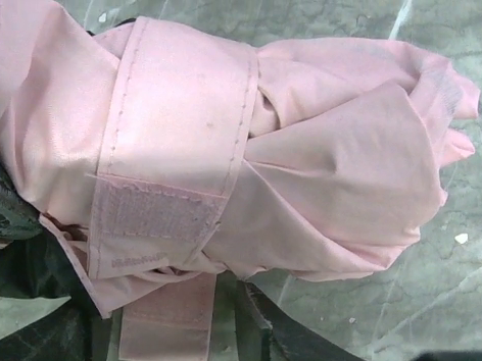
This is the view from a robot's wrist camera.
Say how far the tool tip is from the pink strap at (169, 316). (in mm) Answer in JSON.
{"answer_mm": 8}
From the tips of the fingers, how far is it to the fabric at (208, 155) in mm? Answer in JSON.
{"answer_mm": 66}
